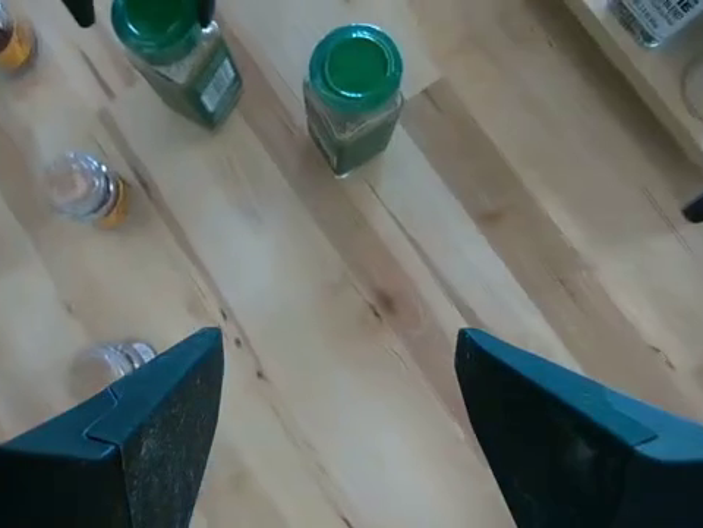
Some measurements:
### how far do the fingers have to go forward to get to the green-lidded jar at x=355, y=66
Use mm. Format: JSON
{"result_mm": 149}

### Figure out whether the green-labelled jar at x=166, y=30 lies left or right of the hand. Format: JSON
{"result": "left"}

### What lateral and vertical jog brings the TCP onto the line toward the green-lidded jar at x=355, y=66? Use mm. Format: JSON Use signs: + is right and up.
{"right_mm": 17, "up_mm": 65}

